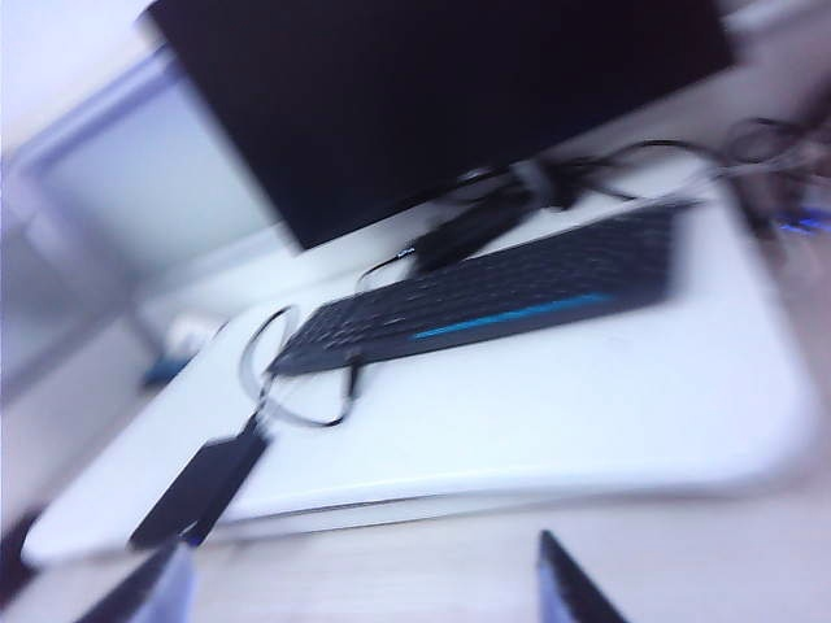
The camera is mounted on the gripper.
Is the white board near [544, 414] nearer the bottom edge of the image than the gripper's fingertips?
No.
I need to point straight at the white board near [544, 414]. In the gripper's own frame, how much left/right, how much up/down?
You'd move 8.5 centimetres right and 18.5 centimetres down.
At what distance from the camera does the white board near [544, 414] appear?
39.6 centimetres or so.
